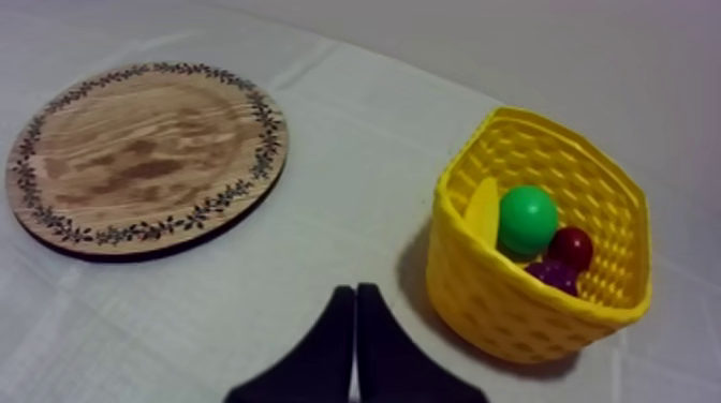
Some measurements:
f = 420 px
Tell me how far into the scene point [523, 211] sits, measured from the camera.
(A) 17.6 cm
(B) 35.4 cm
B
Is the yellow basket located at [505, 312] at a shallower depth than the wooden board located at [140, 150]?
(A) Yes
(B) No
A
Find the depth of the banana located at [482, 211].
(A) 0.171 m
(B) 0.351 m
B
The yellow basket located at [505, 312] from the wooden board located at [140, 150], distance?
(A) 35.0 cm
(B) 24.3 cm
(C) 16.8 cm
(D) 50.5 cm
A
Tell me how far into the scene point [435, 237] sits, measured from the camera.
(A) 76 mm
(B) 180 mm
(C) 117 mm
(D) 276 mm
D
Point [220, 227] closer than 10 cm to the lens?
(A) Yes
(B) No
B
